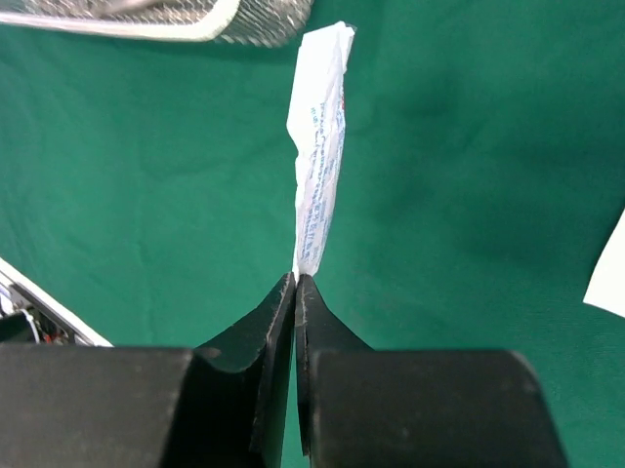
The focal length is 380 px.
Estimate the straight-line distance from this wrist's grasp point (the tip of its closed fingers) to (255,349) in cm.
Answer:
7.4

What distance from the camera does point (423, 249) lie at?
209mm

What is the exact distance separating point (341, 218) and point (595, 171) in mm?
127

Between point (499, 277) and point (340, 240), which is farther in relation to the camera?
point (340, 240)

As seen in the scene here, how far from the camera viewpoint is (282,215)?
25.9cm

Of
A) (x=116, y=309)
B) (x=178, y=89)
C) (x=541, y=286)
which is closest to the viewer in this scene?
(x=541, y=286)

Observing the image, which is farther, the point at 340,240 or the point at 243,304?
the point at 243,304

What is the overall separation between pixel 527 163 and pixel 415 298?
0.093 metres

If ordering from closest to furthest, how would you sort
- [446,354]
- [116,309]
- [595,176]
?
[446,354] < [595,176] < [116,309]

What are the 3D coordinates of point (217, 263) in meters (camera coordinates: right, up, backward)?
(-0.078, -0.020, -0.313)

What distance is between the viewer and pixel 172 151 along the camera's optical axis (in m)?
0.306

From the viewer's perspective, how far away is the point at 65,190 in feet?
1.414

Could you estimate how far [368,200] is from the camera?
0.219 meters

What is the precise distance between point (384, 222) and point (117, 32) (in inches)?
6.91

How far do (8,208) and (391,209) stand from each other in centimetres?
60.2

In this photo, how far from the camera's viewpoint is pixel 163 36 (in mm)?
180

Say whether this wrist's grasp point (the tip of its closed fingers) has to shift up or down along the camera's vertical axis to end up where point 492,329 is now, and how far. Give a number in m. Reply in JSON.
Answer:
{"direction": "down", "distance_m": 0.030}

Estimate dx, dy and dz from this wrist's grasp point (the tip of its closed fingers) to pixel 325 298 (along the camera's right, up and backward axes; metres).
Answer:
(0.015, -0.023, -0.108)

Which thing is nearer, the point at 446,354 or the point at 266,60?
the point at 446,354

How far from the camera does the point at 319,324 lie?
93mm

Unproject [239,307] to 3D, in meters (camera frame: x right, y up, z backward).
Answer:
(-0.060, -0.055, -0.312)

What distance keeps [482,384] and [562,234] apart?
0.170 m

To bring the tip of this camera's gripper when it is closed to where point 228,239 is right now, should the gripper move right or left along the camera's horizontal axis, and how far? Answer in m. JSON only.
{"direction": "left", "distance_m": 0.060}

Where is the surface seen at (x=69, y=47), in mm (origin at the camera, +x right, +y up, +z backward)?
(-224, 178, -348)

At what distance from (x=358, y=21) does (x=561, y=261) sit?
0.153 metres

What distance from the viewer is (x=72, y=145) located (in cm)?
39.5

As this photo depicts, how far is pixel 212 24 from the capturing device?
0.163 metres
